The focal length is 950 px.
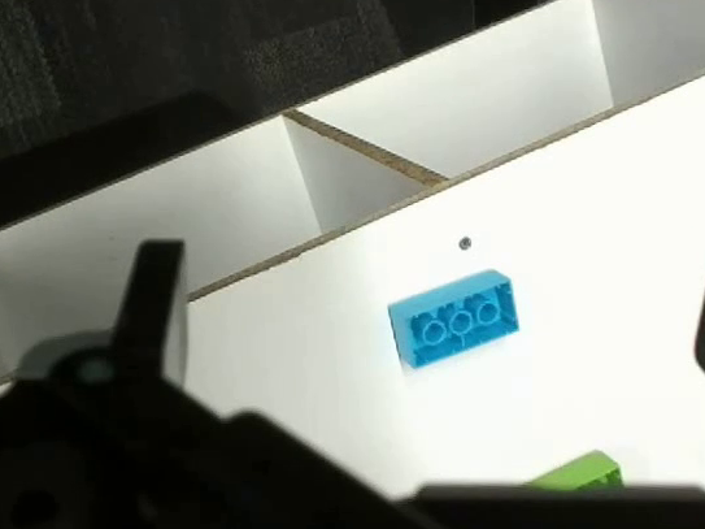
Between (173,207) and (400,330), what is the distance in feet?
1.017

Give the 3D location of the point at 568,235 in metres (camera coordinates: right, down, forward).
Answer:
(0.120, -0.017, 0.550)

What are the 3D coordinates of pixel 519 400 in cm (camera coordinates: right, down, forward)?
(9.6, 7.9, 57.0)

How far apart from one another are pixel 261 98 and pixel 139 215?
0.559 meters

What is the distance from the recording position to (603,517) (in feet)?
0.317

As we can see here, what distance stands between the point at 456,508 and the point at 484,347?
0.461 m

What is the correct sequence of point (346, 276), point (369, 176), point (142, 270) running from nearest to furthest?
point (142, 270)
point (346, 276)
point (369, 176)

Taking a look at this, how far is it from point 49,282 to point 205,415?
686 millimetres

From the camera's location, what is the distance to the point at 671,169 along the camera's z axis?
22.09 inches

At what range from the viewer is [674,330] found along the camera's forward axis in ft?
1.952

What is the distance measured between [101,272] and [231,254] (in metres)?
0.108

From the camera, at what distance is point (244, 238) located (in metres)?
0.792

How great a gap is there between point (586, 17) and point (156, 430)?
0.826m

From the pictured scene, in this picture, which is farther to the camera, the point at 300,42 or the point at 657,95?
the point at 300,42

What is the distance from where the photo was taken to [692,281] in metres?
0.589

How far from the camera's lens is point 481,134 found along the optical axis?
33.55 inches

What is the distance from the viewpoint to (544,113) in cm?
86.8

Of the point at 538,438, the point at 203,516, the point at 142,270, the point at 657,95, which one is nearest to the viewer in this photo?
the point at 203,516

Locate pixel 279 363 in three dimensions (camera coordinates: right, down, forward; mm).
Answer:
(-39, 53, 510)

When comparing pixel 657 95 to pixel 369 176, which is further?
pixel 369 176

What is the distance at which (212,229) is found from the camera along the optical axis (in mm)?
781

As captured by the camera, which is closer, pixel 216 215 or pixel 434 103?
pixel 216 215

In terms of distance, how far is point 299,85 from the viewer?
1.294 metres
